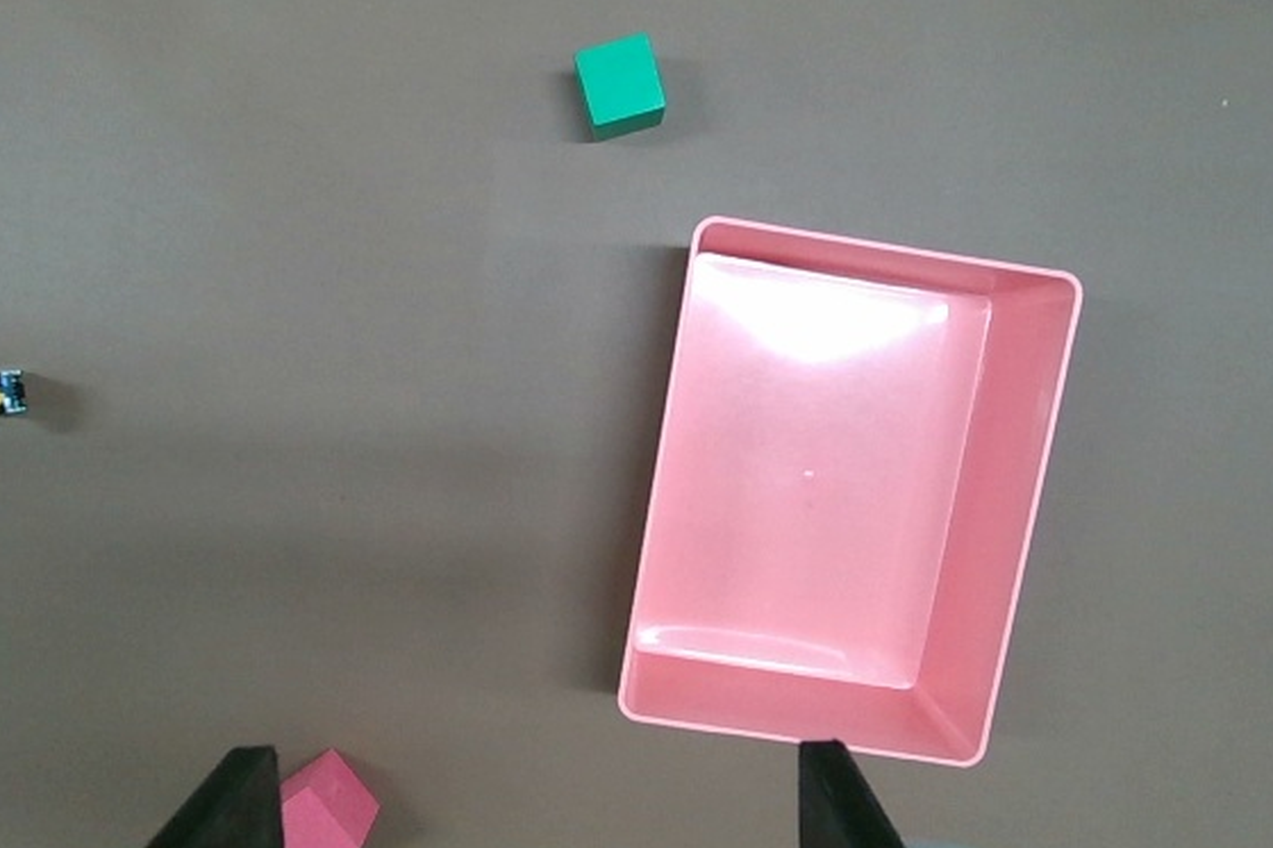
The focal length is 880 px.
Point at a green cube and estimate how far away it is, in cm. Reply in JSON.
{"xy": [619, 85], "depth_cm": 56.4}
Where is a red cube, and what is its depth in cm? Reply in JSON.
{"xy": [330, 817], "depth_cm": 60.5}
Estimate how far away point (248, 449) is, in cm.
64.0
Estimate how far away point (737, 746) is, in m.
0.667
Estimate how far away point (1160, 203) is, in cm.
61.6
